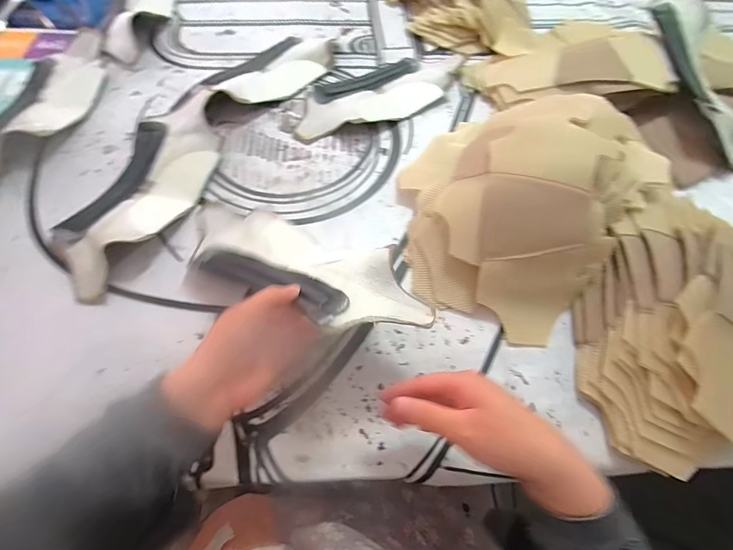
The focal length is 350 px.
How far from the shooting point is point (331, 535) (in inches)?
13.96

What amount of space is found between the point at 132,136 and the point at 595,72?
772 mm

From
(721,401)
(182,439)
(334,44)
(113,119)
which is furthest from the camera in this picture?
(334,44)

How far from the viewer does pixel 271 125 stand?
1.939 feet

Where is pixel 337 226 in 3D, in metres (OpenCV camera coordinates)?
(-0.042, -0.069, 0.507)

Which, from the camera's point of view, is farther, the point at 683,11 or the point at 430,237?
the point at 683,11

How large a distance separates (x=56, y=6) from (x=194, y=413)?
80.78 inches

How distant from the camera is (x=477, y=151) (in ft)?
1.581

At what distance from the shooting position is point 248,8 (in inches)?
30.44

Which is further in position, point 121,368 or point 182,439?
point 121,368

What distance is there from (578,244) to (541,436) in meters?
0.255

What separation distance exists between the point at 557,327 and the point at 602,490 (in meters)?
0.225

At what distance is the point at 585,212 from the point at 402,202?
0.236 metres

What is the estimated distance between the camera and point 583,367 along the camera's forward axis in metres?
0.416

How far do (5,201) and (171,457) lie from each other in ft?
1.590

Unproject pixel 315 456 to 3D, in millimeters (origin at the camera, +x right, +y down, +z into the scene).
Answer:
(-52, 187, 364)

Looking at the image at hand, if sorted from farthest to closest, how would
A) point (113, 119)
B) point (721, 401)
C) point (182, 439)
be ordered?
point (113, 119) → point (721, 401) → point (182, 439)

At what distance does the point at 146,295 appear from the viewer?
0.446 m

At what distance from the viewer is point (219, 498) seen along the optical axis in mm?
520

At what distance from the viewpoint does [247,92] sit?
0.581 m

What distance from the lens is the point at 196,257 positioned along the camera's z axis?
0.445m

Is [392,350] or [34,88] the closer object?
[392,350]

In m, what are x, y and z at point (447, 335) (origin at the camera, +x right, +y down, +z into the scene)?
(0.100, 0.075, 0.438)
